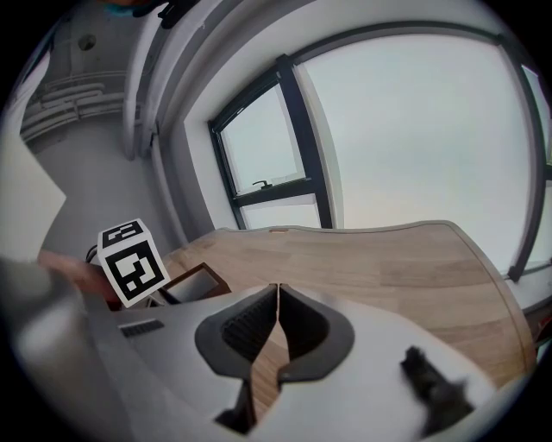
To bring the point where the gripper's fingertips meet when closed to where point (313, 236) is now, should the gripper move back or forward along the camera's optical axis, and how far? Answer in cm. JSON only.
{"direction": "forward", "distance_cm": 35.8}

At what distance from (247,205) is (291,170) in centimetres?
57.7

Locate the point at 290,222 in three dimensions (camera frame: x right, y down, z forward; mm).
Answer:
(101, 15, 1077)

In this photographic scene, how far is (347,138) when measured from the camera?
62.9 cm

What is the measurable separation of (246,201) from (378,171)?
109.5 cm

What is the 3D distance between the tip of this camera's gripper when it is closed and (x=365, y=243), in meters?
0.328

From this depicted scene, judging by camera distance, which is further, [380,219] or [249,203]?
[249,203]

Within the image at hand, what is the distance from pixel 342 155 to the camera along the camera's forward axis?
685 mm

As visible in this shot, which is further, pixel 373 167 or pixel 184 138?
pixel 184 138

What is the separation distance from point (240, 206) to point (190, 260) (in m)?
0.849

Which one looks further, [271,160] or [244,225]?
[244,225]

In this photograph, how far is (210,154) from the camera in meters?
1.125

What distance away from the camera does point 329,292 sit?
0.717ft

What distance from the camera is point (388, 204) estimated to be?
2.060 ft

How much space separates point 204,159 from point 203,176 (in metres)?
0.177

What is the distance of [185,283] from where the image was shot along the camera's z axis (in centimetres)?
21.7

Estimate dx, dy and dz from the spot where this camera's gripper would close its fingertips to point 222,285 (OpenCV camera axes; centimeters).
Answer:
(-7.9, 4.8, 7.6)

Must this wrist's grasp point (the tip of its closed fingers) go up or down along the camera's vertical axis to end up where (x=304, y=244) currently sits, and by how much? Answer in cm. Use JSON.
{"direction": "down", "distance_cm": 2.8}

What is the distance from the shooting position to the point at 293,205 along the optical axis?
997 millimetres

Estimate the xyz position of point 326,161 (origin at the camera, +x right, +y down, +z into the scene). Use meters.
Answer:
(0.287, -0.353, 0.708)

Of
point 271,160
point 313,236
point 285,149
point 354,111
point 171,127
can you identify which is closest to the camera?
point 313,236

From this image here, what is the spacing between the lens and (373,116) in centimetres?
49.5

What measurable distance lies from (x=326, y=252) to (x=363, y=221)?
593 millimetres

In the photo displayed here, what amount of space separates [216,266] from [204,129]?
53.11 inches

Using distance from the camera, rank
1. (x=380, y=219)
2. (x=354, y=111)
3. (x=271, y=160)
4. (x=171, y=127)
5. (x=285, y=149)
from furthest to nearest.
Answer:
(x=171, y=127) > (x=271, y=160) > (x=285, y=149) > (x=380, y=219) > (x=354, y=111)

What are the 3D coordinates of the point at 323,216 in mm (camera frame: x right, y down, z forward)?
(291, -27, 800)

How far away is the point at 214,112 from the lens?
96.6 centimetres
